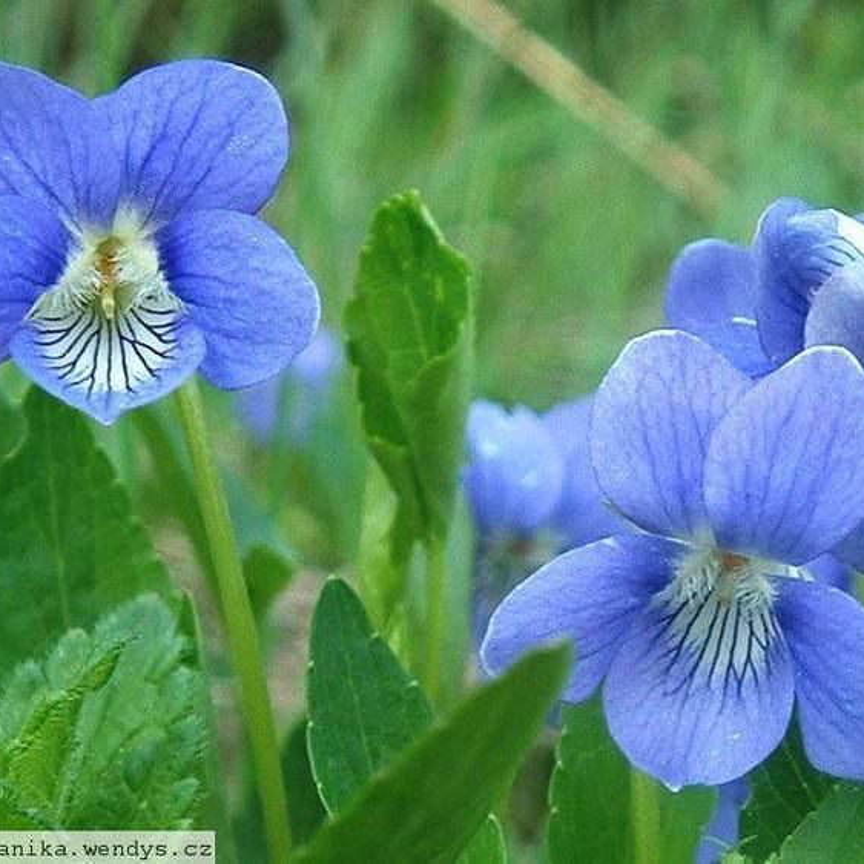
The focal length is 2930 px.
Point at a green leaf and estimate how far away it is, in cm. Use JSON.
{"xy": [413, 361], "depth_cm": 16.2}
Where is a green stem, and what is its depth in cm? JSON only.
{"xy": [435, 616], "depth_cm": 16.9}
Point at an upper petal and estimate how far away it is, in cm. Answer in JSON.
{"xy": [0, 143], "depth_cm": 14.1}
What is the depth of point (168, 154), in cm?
14.4
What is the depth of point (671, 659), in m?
0.140
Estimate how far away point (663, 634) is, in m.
0.141
